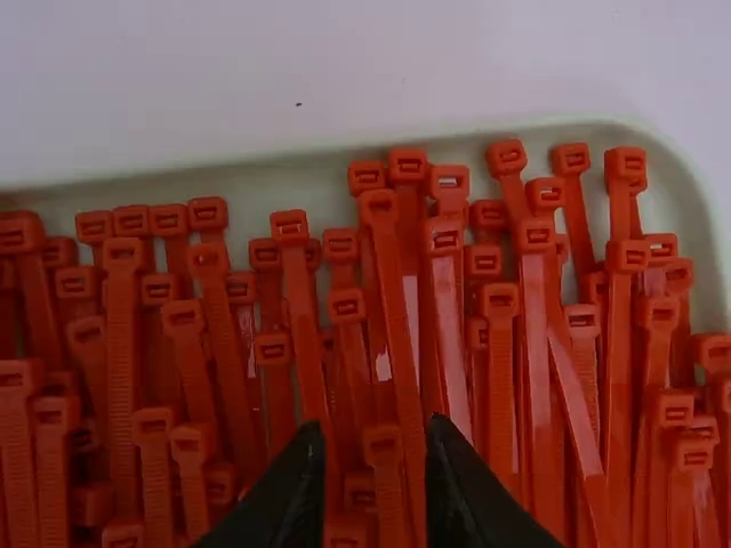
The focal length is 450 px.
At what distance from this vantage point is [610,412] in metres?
0.113

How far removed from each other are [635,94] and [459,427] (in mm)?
112

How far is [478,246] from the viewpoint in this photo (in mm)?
111

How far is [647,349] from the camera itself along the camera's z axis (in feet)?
0.373

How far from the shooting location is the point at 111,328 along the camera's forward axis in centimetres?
10.8

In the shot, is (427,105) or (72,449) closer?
(72,449)

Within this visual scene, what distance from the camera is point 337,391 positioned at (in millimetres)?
111

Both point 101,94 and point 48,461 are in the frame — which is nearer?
point 48,461

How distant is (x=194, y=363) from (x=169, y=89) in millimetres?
75

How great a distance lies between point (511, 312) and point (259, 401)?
66 millimetres

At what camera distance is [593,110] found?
13.2 centimetres

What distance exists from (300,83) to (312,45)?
1.2cm

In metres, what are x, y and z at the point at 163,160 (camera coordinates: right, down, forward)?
(-0.053, -0.030, 0.112)

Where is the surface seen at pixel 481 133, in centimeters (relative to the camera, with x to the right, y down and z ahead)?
(2.8, -3.9, 11.8)

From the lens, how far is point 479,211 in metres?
0.119

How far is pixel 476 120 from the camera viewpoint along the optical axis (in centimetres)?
12.9

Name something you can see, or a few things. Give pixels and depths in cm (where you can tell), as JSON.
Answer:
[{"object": "ties", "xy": [400, 287]}, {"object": "pale tray", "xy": [287, 176], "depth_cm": 11.7}]
